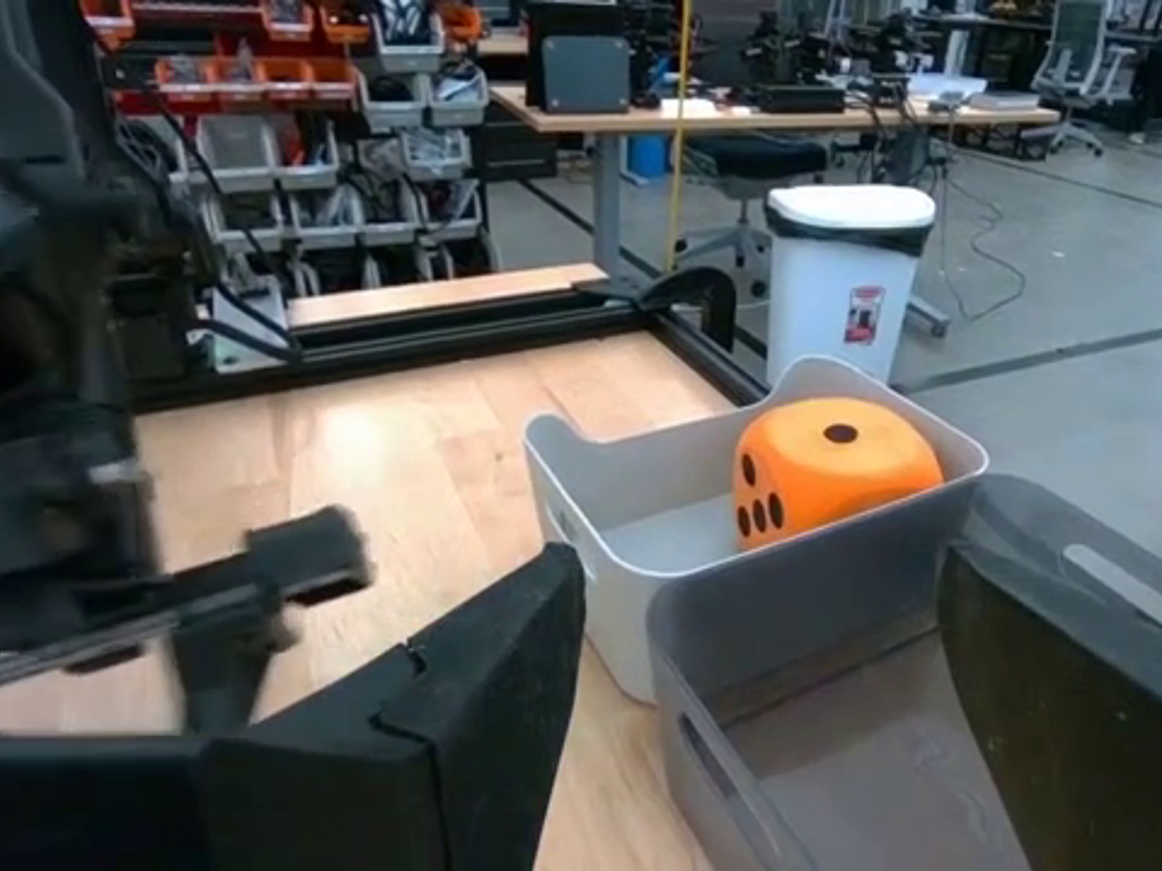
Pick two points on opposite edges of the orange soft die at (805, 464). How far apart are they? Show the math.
Actual size: about 9.1 cm
Edges: (735, 488), (914, 428)
Apparent size = sqrt((914 - 735)^2 + (488 - 428)^2) = 189 px
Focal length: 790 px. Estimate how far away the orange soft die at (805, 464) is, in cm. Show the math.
Depth = focal length * actual size / apparent size = 790 * 9.1 / 189 = 38.0 cm
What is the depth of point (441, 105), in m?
1.935
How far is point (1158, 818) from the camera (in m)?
0.063
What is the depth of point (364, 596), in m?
0.387
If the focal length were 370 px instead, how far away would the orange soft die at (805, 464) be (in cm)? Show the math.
Depth = focal length * actual size / apparent size = 370 * 9.1 / 189 = 17.8 cm
